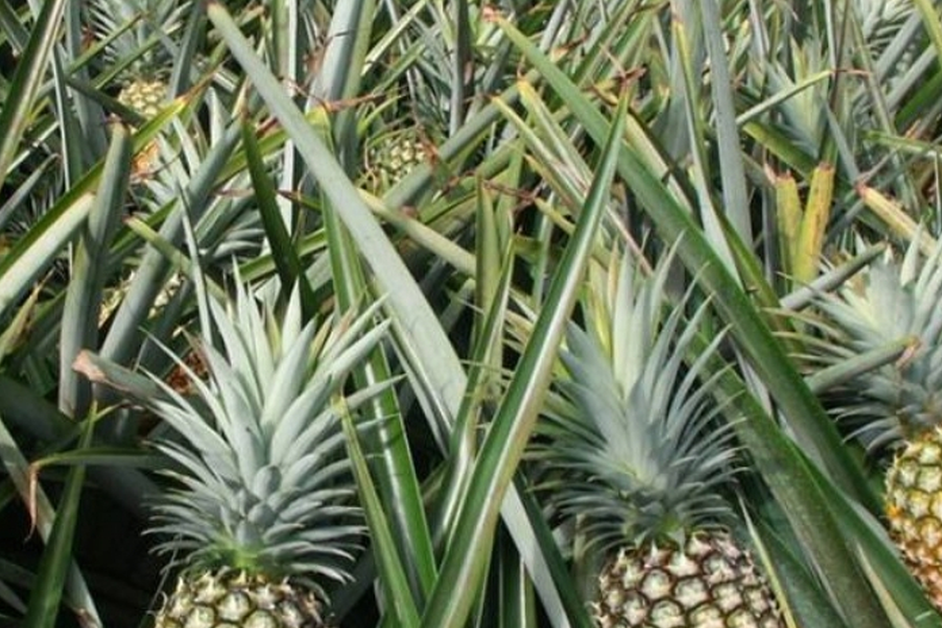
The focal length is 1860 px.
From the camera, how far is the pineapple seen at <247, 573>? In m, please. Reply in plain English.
Close to 1.139 m.
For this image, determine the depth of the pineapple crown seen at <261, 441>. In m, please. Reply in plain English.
1.138 m or so.
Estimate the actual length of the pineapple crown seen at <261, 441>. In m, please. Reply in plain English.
Around 0.174 m long.
